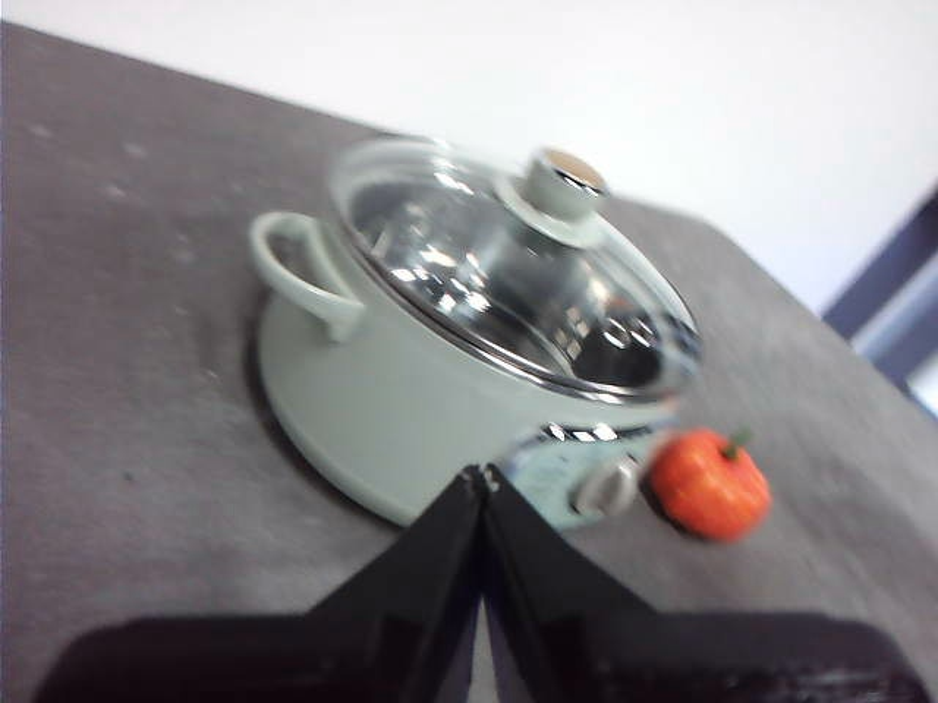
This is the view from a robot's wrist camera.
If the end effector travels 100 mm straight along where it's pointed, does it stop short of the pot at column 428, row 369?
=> Yep.
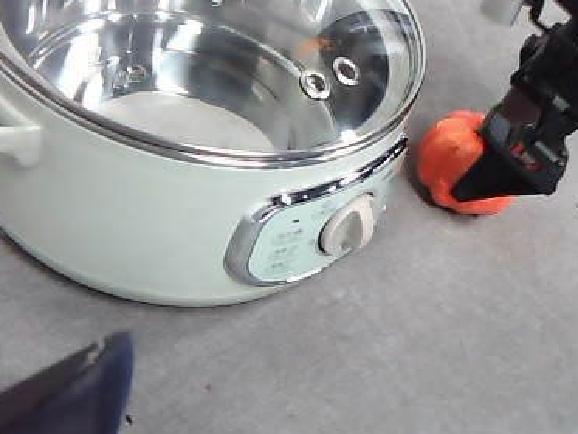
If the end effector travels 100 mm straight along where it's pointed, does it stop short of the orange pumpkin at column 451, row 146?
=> Yep.
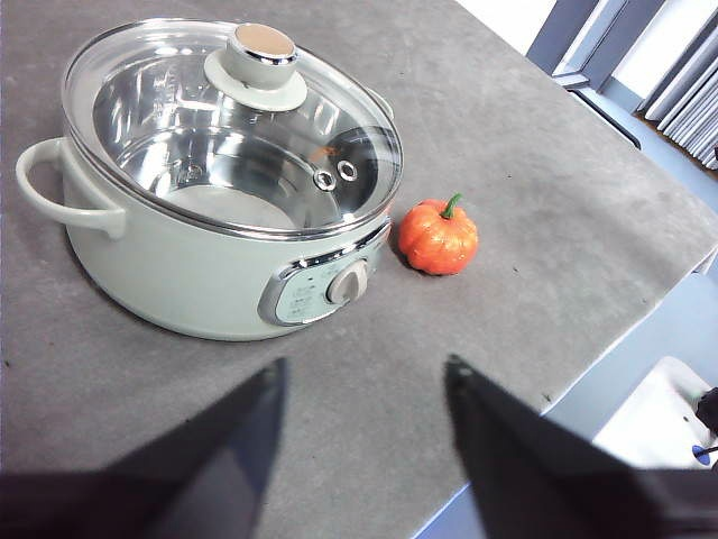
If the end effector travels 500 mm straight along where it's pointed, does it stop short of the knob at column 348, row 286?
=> Nope.
